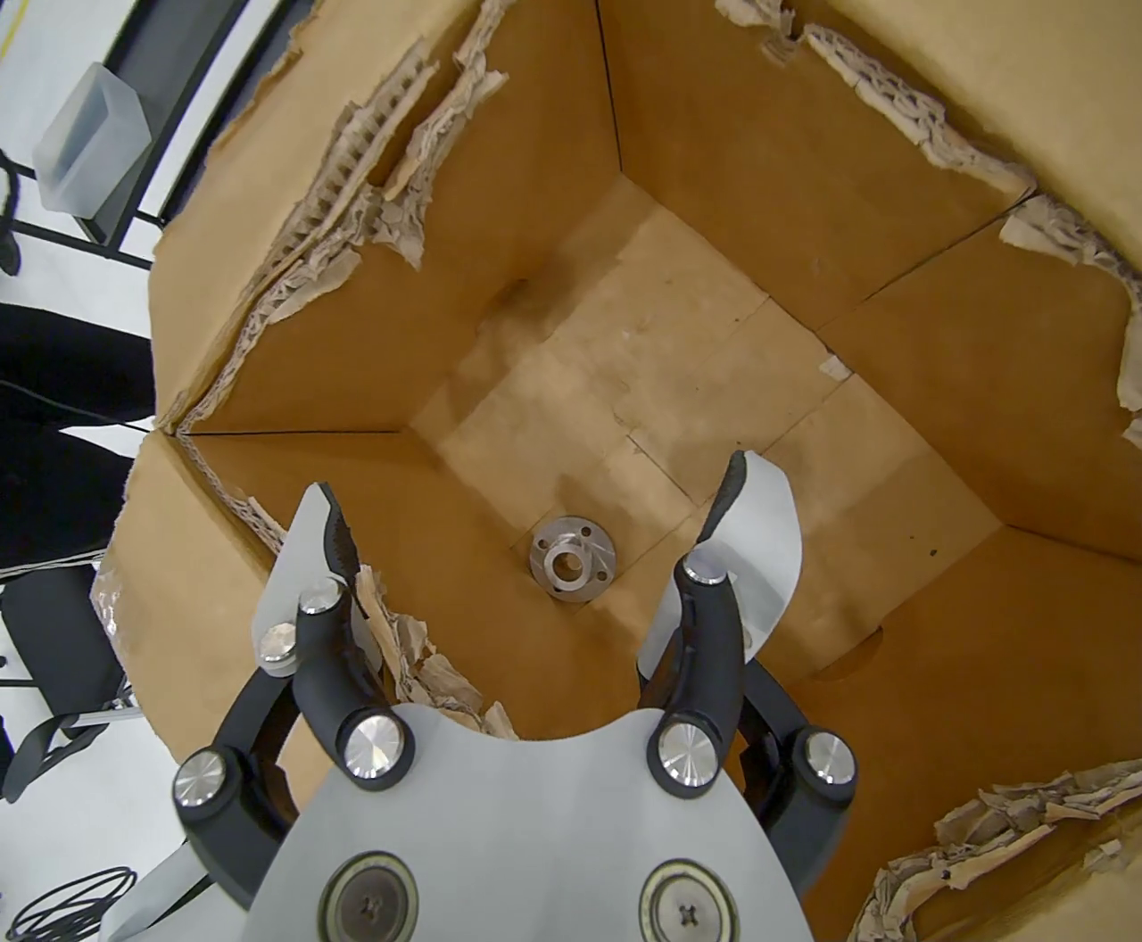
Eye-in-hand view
Do you know how wide the round metal flange located at x=573, y=550 is?
A: 5.7 centimeters
B: 2.6 centimeters
A
camera to the round metal flange located at x=573, y=550 distance pls
A: 55.8 centimeters
B: 13.6 centimeters
C: 6.7 centimeters
D: 27.6 centimeters
D
